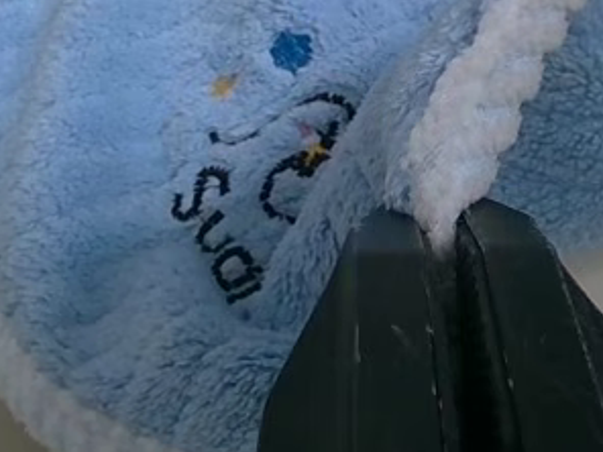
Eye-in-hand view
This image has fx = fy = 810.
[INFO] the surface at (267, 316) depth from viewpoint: 123 millimeters
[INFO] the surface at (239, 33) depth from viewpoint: 174 millimeters
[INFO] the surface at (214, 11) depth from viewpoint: 178 millimeters
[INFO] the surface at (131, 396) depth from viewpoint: 119 millimeters
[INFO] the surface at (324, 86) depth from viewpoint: 163 millimeters
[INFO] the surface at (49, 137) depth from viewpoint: 168 millimeters
